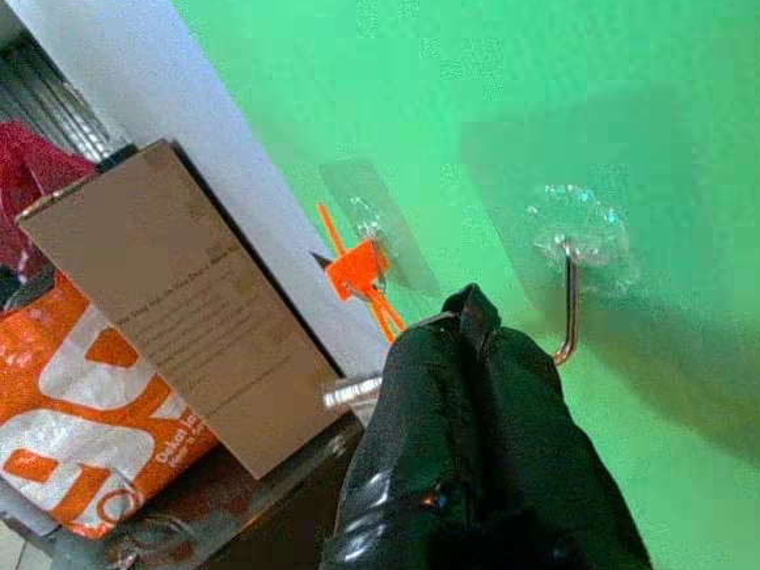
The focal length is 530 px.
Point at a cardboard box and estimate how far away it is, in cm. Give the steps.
Location: (135, 232)
Opposite edges: (91, 180), (294, 450)
Apparent size = √((294 − 91)² + (450 − 180)²) = 338 px
Actual size ≈ 37.9 cm
Depth = focal length × actual size ÷ apparent size = 530 × 37.9 ÷ 338 = 59.4 cm
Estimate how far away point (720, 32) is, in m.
0.060
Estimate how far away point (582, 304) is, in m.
0.112
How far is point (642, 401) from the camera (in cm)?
11.5
